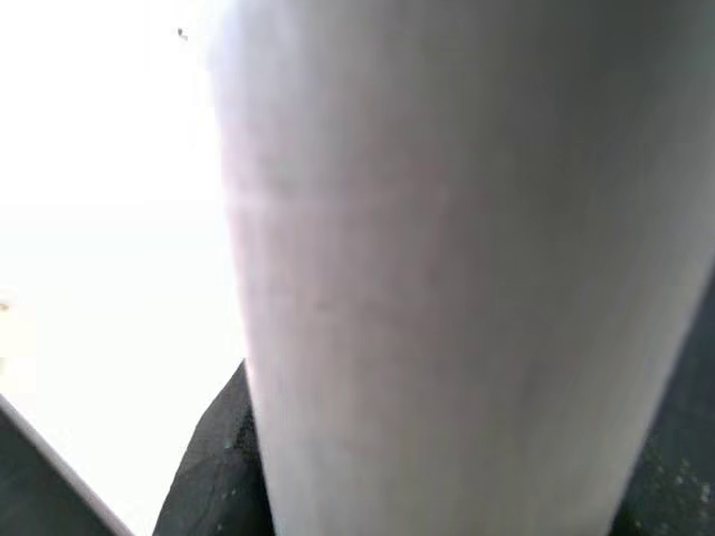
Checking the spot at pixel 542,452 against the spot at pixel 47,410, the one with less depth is the spot at pixel 542,452.
